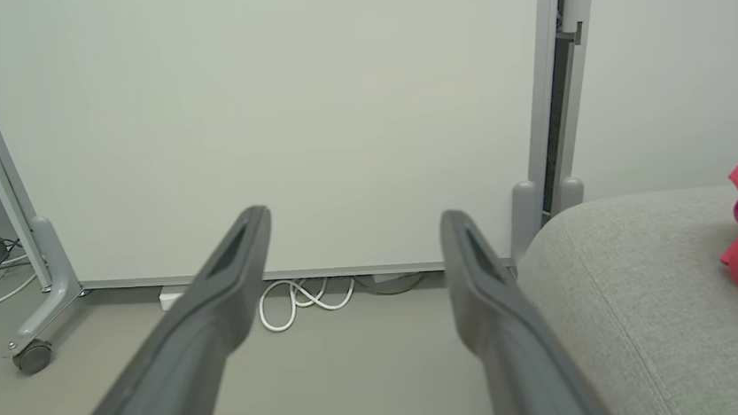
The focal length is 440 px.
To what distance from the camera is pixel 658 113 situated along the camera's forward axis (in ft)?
2.340

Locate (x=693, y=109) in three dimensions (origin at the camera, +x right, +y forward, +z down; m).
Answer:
(0.535, 0.708, -0.162)

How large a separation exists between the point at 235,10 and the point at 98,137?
35.5 cm

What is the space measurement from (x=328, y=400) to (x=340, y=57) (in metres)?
0.555

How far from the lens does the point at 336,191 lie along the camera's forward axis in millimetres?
804

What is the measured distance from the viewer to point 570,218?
0.478m

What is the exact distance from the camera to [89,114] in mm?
755

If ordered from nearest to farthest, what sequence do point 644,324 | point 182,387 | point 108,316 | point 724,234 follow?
point 182,387 → point 644,324 → point 724,234 → point 108,316

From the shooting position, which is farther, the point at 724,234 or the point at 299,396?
the point at 299,396

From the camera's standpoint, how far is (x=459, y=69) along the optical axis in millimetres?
696

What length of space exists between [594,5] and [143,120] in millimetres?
765

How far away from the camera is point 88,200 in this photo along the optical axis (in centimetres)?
83.6

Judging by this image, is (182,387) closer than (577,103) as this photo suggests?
Yes

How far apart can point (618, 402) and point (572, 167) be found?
54.8 cm

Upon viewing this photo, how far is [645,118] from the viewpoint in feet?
2.358

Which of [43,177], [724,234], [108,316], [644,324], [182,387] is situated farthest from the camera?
[108,316]

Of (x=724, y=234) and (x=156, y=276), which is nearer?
(x=724, y=234)

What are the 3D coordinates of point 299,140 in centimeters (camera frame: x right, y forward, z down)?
(-12.5, 76.2, -11.9)

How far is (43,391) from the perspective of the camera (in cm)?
76.0

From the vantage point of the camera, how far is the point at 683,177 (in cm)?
76.4

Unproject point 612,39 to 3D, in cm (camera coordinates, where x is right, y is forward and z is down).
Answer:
(37.6, 66.4, -26.0)

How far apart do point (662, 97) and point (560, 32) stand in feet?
0.670

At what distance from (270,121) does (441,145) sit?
301 millimetres
